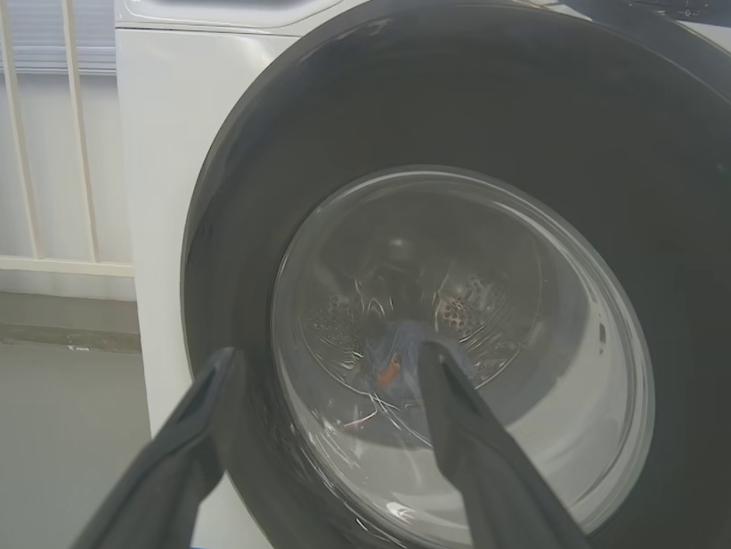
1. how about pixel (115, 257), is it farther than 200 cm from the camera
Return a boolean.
false
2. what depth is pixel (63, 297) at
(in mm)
1230 mm
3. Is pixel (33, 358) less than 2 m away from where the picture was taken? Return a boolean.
true
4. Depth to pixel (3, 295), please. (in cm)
121.2 cm
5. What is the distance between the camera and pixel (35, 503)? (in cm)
69.1 cm
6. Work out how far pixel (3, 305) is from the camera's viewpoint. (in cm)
117.1 cm
